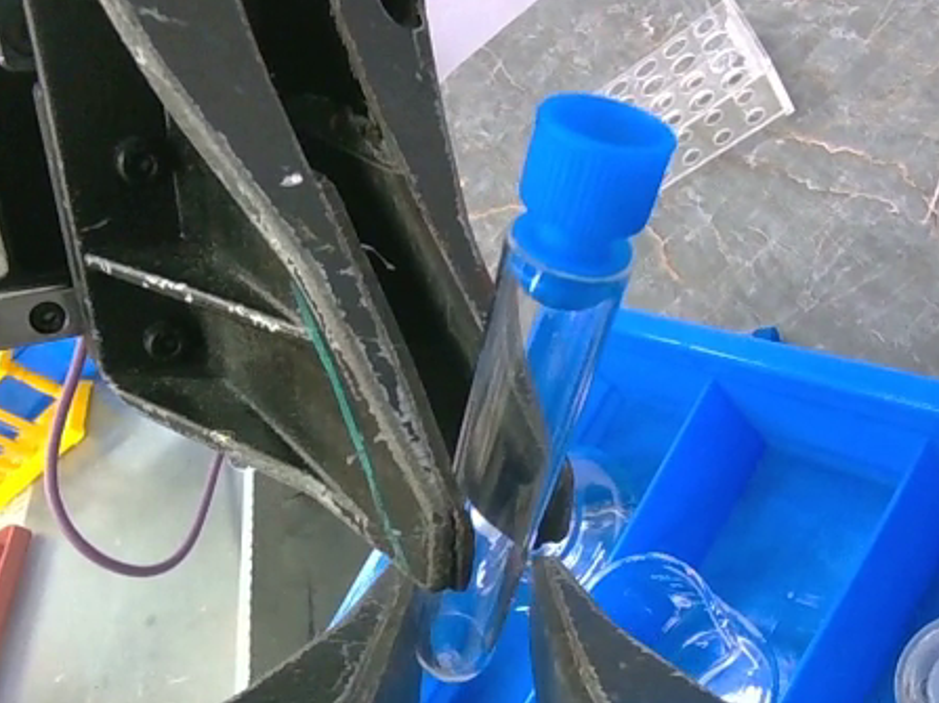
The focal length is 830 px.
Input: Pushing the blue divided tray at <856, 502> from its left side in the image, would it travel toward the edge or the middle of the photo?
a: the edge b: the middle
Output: a: the edge
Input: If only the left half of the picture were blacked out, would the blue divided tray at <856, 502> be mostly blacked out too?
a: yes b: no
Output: b: no
